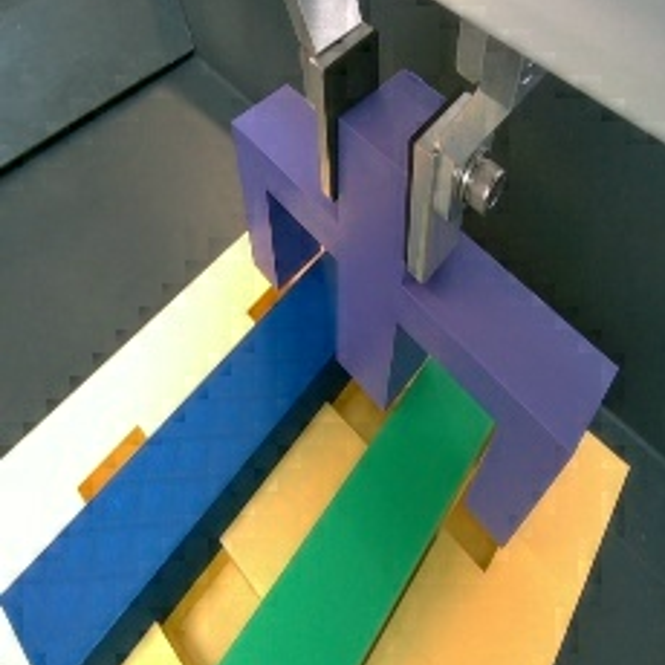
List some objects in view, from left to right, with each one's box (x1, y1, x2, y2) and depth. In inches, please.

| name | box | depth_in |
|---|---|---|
| yellow block | [0, 234, 269, 590] | 9.7 |
| yellow block | [78, 428, 147, 503] | 8.8 |
| yellow block | [223, 405, 364, 596] | 8.0 |

